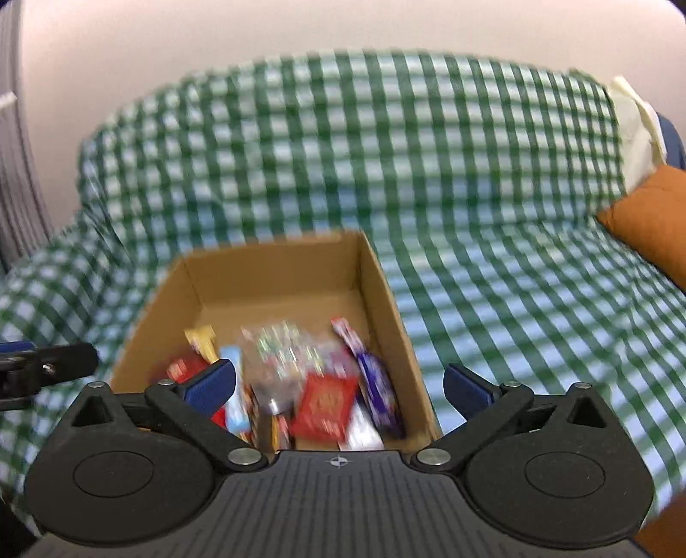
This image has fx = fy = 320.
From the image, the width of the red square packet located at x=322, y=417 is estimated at 5 centimeters.
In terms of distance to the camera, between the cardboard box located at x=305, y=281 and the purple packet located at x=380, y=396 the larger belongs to the cardboard box.
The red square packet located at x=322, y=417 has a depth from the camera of 29 centimeters.
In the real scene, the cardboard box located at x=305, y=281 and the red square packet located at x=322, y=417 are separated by 25 centimeters, point to point.
